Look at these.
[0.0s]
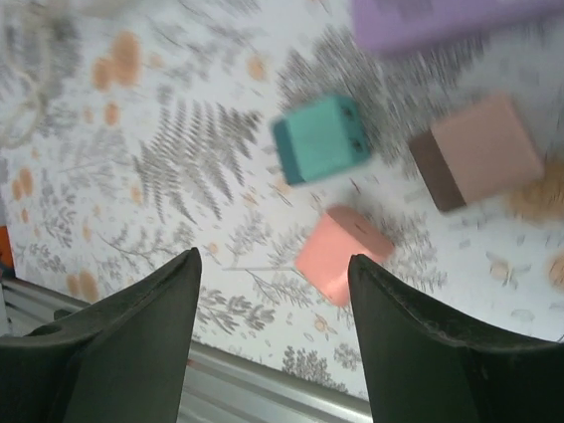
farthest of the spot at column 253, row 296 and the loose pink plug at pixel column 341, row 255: the spot at column 253, row 296
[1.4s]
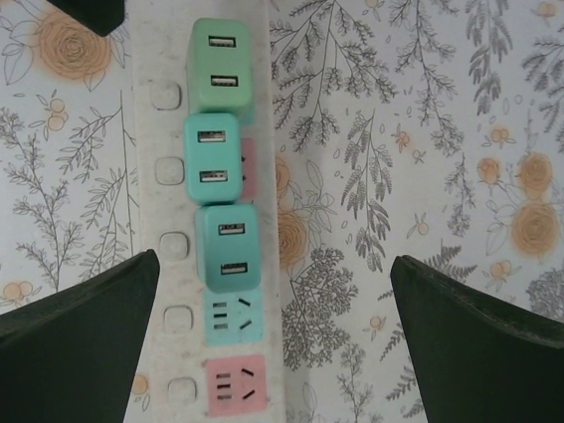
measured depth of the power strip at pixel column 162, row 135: 216 mm
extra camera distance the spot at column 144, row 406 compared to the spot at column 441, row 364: 143 mm
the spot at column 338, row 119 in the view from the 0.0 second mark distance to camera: 204 mm
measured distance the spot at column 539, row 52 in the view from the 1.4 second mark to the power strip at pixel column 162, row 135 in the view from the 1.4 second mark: 277 mm
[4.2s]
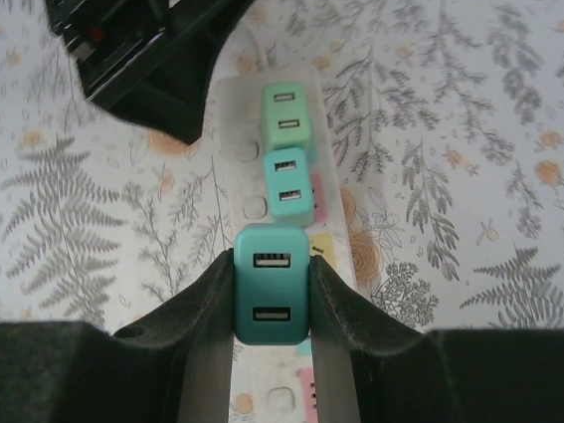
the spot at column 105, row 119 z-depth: 321 mm
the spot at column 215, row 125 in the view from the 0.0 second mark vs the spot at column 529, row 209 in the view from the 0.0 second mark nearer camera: the spot at column 529, row 209 in the view from the 0.0 second mark
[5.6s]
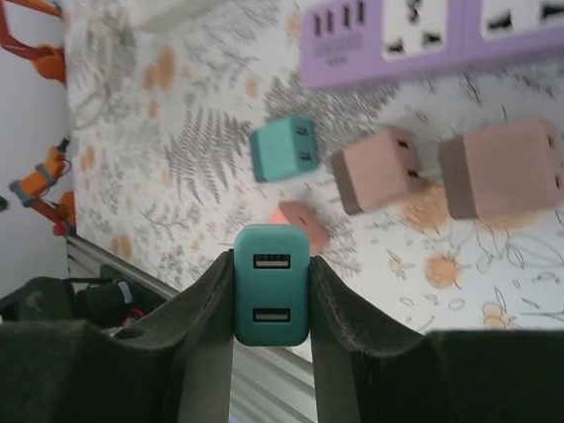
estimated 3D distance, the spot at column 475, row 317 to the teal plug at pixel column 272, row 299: 163 mm
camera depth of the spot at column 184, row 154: 421 mm
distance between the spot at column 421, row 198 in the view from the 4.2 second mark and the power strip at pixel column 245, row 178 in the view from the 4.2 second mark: 134 mm
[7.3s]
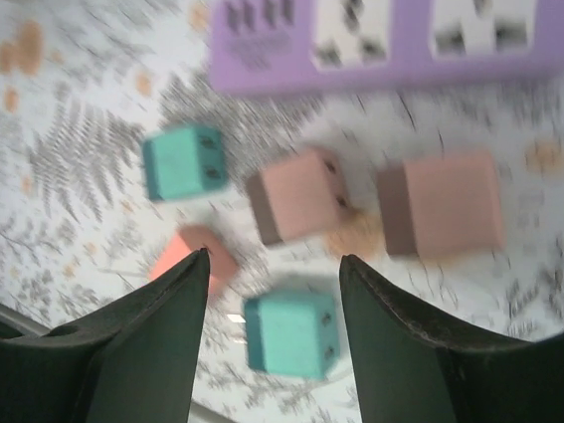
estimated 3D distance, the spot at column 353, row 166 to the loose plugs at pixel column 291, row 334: 91 mm
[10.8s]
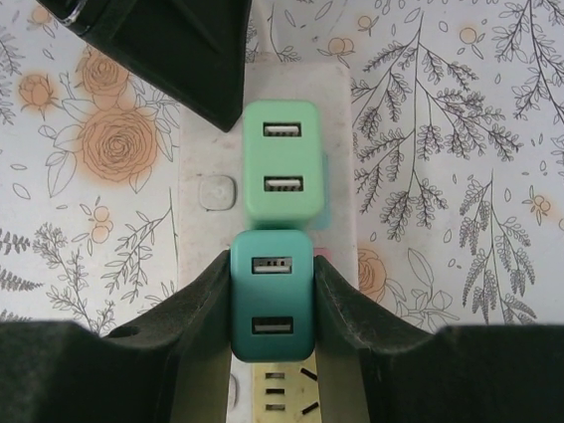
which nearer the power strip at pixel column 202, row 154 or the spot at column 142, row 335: the spot at column 142, row 335
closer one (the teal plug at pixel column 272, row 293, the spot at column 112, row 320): the teal plug at pixel column 272, row 293
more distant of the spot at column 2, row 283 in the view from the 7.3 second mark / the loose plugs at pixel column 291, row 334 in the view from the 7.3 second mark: the spot at column 2, row 283 in the view from the 7.3 second mark
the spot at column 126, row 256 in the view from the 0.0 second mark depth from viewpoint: 396 mm
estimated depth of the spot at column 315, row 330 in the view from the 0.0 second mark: 267 mm
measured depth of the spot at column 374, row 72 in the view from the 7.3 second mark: 162 mm
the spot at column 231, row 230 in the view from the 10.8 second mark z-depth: 169 mm
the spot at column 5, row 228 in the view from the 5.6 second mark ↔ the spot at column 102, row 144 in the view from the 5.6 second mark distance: 302 mm
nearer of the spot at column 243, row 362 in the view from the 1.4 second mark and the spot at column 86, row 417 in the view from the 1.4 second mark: the spot at column 86, row 417 in the view from the 1.4 second mark
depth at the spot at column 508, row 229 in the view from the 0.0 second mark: 188 mm
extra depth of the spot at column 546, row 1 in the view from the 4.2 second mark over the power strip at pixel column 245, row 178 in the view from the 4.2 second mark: 50 mm
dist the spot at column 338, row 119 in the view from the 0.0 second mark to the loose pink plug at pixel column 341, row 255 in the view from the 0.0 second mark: 72 mm
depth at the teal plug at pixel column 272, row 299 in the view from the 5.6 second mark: 99 mm
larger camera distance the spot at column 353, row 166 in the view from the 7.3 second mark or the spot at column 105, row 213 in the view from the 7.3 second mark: the spot at column 105, row 213 in the view from the 7.3 second mark
